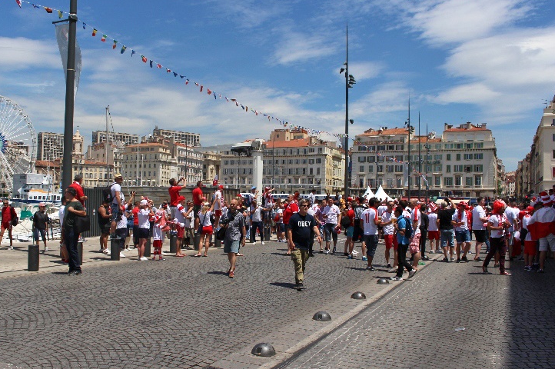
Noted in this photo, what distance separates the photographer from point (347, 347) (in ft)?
21.8

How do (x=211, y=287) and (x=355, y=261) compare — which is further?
(x=355, y=261)

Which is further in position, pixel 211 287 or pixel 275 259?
pixel 275 259

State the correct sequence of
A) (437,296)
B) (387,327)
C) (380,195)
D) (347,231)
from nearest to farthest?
1. (387,327)
2. (437,296)
3. (347,231)
4. (380,195)

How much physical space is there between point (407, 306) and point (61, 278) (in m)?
7.23

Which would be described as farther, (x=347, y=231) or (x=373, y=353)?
(x=347, y=231)

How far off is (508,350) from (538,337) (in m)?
0.91

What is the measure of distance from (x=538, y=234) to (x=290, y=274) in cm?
636

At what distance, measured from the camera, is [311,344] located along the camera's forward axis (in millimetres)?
6761

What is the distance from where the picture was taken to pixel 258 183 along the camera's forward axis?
93.8 feet

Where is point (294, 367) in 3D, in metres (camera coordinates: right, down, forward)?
(0.18, 2.00, 5.81)

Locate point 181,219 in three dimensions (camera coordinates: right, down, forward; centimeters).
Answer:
(-295, 108, 1626)

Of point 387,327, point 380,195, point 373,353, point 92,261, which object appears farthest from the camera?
point 380,195

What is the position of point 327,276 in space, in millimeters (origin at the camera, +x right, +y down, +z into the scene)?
(1185, 2210, 12866)

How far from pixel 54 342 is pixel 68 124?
7817 mm

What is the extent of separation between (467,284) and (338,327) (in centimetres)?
536

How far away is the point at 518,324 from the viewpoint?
7899 mm

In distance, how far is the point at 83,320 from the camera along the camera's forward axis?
7.53 metres

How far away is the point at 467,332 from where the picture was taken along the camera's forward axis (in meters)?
7.39

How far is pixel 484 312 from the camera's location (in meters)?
8.77

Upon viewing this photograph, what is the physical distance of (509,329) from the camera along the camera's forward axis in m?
7.55

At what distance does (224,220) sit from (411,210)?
502 centimetres

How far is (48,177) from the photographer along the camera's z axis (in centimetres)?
7829
